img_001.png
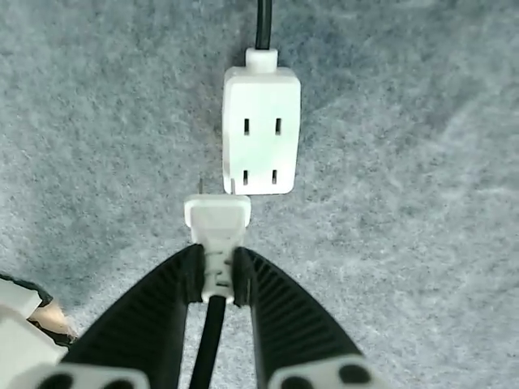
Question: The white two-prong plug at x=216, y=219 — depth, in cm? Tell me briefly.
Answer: I'd estimate 13.2 cm.

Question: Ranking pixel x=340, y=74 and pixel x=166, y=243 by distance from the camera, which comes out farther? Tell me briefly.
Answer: My answer is pixel x=166, y=243.

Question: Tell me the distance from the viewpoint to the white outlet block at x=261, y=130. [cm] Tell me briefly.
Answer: Depth: 15.6 cm.

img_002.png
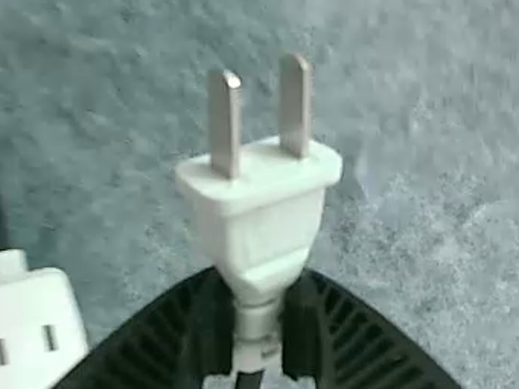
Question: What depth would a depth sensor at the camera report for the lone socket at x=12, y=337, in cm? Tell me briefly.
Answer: The depth is 19.3 cm.

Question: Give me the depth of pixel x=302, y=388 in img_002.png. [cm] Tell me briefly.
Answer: Somewhere near 22.9 cm.

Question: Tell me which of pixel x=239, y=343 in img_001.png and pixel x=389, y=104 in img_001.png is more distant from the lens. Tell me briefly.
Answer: Pixel x=239, y=343 in img_001.png is farther.

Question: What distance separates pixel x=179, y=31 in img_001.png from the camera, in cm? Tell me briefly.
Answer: The camera is 15.8 cm from pixel x=179, y=31 in img_001.png.

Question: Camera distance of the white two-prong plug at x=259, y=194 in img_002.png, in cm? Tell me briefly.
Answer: It's about 12.0 cm away.

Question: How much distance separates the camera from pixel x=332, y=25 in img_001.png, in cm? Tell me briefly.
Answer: It's about 15.6 cm away.

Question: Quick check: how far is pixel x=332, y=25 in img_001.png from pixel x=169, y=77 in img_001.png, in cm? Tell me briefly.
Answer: Just about 7.5 cm.

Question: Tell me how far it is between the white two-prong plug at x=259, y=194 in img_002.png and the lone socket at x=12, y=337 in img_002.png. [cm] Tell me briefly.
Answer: About 10.5 cm apart.

